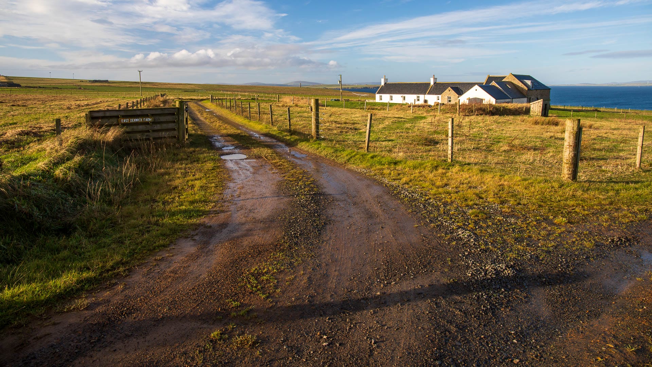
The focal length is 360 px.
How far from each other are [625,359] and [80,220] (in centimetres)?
787

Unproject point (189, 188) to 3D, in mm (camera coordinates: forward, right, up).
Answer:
(9188, -3450, -116)

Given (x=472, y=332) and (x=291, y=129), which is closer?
(x=472, y=332)

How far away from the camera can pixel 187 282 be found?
4.76 meters

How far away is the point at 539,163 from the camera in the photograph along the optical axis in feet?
41.3

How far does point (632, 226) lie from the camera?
663 cm

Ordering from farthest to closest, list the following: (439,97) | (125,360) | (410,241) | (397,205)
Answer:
(439,97), (397,205), (410,241), (125,360)

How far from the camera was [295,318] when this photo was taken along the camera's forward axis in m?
3.99

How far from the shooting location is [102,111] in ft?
41.5

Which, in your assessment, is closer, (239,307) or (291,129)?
(239,307)

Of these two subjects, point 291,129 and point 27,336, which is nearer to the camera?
point 27,336

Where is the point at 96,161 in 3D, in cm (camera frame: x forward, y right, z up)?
(952, -602, 58)

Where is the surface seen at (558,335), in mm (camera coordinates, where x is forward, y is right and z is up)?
(3730, 2398, -1562)

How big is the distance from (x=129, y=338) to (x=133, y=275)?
57.9 inches

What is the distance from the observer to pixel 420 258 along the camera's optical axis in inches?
216

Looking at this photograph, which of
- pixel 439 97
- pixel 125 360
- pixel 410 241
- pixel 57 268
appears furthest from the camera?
pixel 439 97

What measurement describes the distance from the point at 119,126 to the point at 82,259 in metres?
9.04

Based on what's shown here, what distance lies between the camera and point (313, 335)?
3725 millimetres

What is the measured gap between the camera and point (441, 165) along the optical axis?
457 inches

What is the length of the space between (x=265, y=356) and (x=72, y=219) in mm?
4975

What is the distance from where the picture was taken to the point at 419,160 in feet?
41.4

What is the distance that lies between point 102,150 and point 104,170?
2289mm

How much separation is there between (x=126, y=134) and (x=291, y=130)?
859 cm
